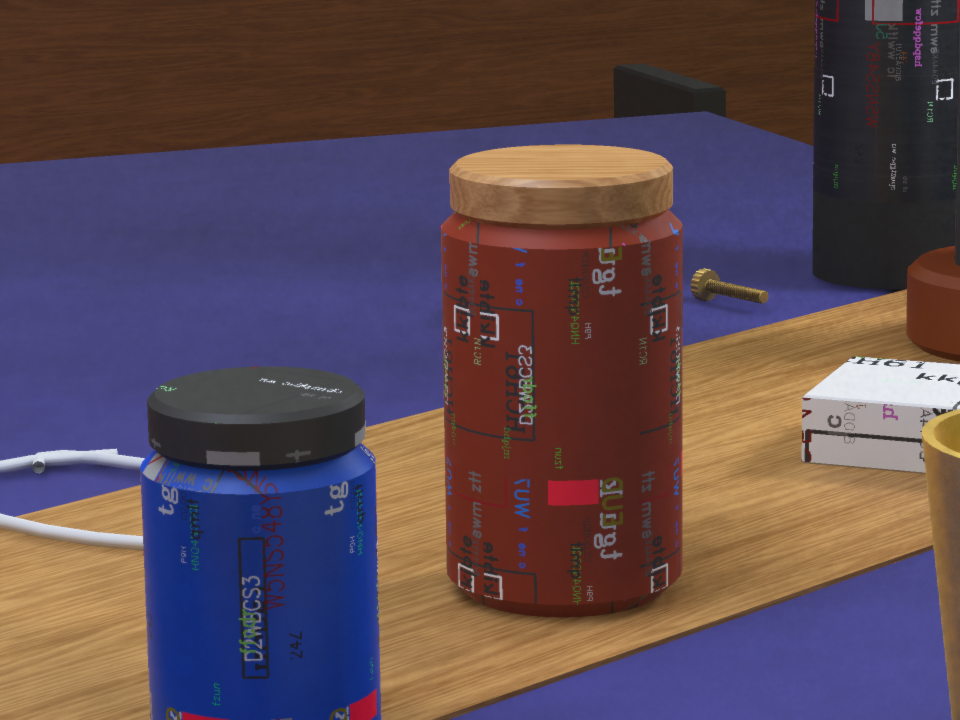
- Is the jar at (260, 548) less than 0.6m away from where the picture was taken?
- no
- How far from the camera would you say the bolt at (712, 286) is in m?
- 1.41m
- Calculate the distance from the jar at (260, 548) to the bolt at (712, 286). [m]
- 0.62m
